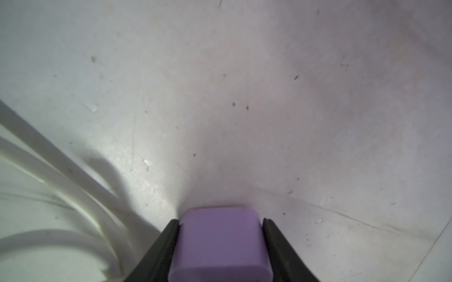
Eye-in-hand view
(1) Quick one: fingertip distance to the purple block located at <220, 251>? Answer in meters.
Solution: 0.021
